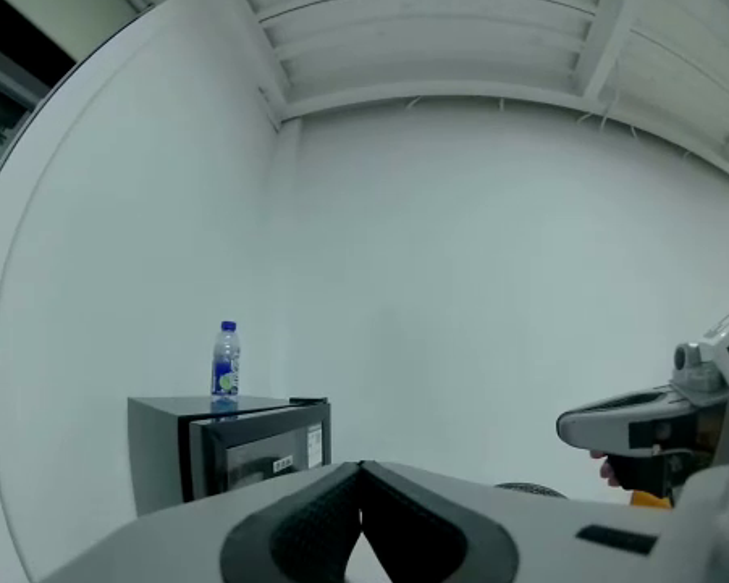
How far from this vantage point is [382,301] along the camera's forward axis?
1031 mm

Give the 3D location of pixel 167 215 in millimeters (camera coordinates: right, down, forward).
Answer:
(-624, -271, 655)

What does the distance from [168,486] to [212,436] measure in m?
0.180

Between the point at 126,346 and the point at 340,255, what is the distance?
0.887 meters

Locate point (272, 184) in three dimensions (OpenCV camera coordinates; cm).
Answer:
(-50.3, -61.1, 129.7)

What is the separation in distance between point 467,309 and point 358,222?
2.104 feet

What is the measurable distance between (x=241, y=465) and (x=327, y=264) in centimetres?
92.6

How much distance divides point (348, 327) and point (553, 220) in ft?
3.615

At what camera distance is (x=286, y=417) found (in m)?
0.433

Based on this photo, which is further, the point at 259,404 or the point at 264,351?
the point at 264,351

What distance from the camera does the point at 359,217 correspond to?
118.5 cm

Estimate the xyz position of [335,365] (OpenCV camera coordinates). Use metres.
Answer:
(-0.121, 0.308, 0.975)

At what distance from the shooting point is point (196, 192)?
2.581ft

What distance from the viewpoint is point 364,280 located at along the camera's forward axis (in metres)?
1.075

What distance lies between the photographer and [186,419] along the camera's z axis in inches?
11.72

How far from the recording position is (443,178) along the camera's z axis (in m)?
1.188

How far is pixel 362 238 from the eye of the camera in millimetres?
1144

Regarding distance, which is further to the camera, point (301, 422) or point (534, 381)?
point (534, 381)

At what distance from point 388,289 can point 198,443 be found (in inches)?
34.71

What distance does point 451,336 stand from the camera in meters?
0.937

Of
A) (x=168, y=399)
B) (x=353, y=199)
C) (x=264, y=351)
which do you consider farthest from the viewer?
(x=353, y=199)

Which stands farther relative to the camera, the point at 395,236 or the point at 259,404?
the point at 395,236

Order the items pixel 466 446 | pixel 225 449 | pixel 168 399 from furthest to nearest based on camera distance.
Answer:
1. pixel 466 446
2. pixel 168 399
3. pixel 225 449
